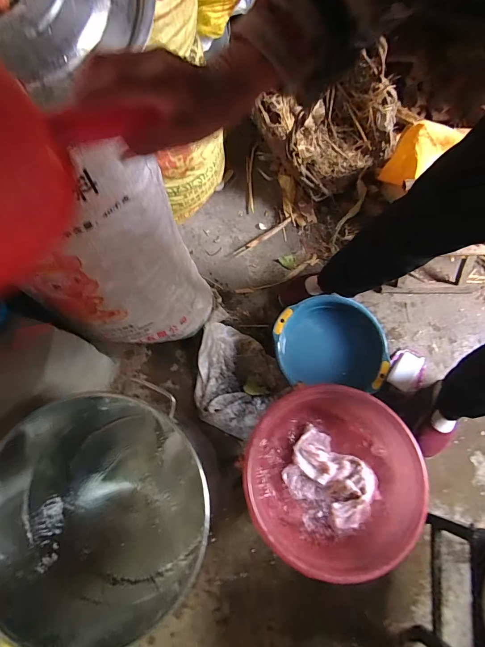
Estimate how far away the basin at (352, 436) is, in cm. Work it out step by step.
Edge pixels: (332, 384), (332, 584)
True size: about 39.1 cm
Size in pixels = 584 - 384 = 200 px
Focal length: about 360 px
Depth = focal length * true size / size in pixels = 360 * 39.1 / 200 = 70.4 cm
